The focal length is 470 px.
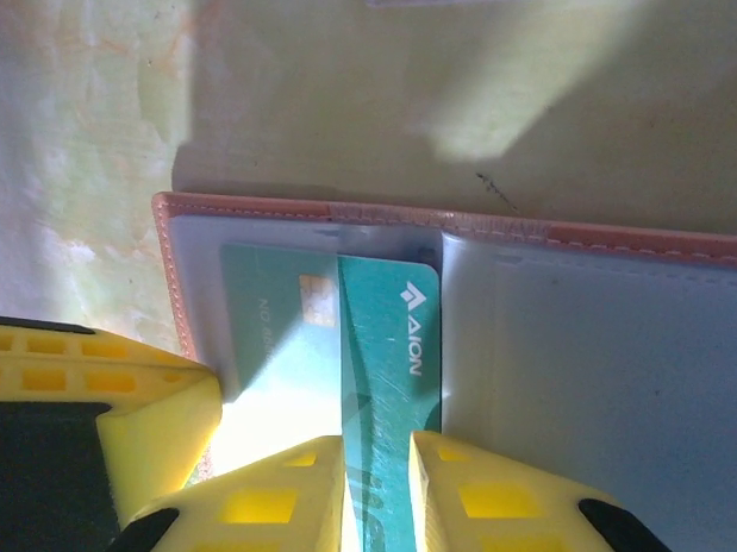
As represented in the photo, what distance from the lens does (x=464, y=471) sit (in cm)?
7.3

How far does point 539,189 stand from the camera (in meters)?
0.074

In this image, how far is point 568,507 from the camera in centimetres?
6.2

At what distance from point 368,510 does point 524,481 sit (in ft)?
0.166

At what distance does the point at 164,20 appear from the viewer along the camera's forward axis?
0.355 feet

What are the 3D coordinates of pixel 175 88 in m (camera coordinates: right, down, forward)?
(-0.047, -0.046, 0.113)

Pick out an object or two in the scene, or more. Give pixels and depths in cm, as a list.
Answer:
- card holder (604,346): 7.2 cm
- teal credit card (389,369): 9.3 cm

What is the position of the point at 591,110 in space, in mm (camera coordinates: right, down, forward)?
(32, -24, 67)

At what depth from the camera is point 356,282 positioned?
9.1cm

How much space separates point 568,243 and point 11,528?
10.8 centimetres

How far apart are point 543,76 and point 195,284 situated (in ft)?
0.308

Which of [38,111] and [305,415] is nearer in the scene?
[305,415]

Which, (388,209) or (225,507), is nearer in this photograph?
(225,507)

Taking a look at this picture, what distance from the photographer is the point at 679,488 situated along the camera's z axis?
73 millimetres

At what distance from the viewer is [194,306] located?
12.3 centimetres

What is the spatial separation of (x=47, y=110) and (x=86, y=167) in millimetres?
25

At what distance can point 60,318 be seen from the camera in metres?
0.191
